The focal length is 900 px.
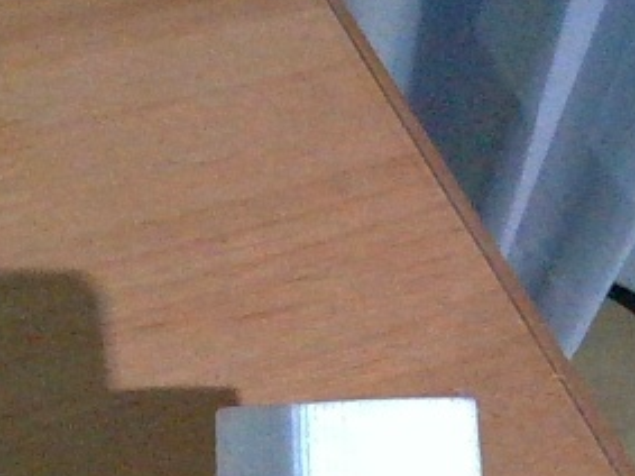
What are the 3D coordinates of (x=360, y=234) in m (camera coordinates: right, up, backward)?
(0.009, 0.000, -0.195)

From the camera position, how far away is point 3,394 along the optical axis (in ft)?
0.547

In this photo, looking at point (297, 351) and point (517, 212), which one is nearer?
point (297, 351)

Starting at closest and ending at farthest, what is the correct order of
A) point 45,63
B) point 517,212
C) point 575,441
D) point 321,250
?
point 575,441
point 321,250
point 45,63
point 517,212

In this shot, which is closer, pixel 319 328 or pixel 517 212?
pixel 319 328

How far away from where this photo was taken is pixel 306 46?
9.22 inches

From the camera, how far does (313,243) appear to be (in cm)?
19.3

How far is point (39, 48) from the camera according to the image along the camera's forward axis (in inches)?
9.06

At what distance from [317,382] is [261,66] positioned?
0.300ft

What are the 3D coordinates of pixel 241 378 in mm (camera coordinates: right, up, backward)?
(-15, -27, -172)

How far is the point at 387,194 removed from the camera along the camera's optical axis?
203 mm

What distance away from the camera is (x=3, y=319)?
17.7 cm

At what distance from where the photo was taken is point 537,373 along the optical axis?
17.5 centimetres

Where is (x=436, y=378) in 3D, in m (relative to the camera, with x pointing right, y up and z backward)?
(0.023, -0.027, -0.173)

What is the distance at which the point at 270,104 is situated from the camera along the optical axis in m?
0.220

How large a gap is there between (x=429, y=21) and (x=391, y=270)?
1.065 feet

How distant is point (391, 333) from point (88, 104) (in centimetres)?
9.5

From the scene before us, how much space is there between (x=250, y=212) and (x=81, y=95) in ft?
0.182

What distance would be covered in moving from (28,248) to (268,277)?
52 mm

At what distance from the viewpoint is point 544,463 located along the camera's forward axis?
0.531ft

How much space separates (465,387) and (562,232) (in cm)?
48.3

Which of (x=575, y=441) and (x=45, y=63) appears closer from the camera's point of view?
(x=575, y=441)

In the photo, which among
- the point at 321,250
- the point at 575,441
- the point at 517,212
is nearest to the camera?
the point at 575,441
